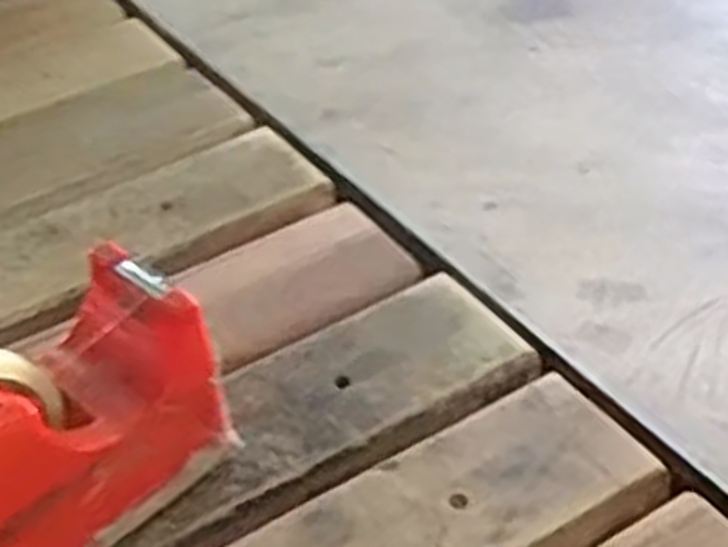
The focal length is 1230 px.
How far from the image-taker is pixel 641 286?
6.112 ft

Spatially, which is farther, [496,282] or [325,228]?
[496,282]

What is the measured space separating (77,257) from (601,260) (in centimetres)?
127.4

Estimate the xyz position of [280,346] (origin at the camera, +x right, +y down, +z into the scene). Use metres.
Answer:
(-0.047, 0.040, 0.688)

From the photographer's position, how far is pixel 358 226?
2.517 ft

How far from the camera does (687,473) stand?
618 mm

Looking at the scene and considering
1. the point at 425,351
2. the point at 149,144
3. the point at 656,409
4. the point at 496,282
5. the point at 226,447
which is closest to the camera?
the point at 226,447

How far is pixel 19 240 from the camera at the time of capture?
770 mm

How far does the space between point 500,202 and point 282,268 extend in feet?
4.357

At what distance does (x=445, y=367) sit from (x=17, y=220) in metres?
0.301

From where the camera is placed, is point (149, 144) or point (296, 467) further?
point (149, 144)

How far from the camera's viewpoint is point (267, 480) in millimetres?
612

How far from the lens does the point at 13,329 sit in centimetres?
69.7

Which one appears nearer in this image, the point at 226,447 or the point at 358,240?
the point at 226,447

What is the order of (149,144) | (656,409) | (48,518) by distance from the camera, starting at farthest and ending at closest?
(656,409)
(149,144)
(48,518)

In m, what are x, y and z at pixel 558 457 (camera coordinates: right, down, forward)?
(0.098, 0.092, 0.621)

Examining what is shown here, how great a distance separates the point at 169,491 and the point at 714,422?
3.925 ft

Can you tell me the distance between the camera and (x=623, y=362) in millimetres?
1761

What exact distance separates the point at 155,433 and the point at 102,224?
0.792ft

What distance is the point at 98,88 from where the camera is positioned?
91.4cm

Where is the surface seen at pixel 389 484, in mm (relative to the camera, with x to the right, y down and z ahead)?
(12, 103, 603)

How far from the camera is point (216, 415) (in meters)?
0.601

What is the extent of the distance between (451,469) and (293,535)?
85 mm
